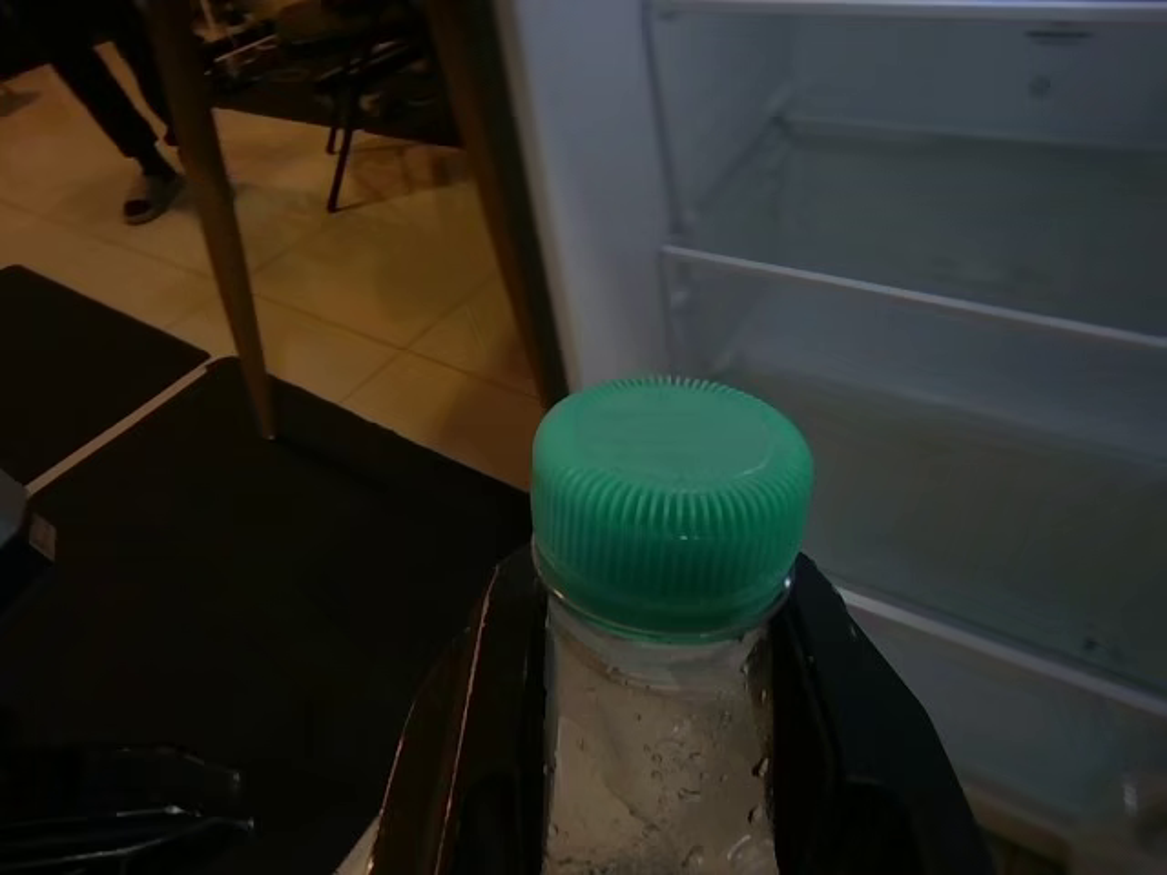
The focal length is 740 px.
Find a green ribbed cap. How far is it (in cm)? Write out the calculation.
Location: (670, 491)
Opposite edges: (533, 500), (804, 515)
Size in pixels = √((804 - 533)² + (515 - 500)²) = 271 px
Physical size ≈ 2.7 cm
Depth = focal length · physical size / size in pixels = 740 · 2.7 / 271 = 7.4 cm
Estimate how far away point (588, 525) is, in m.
0.071
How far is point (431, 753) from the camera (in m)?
0.070
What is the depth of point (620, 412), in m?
0.070
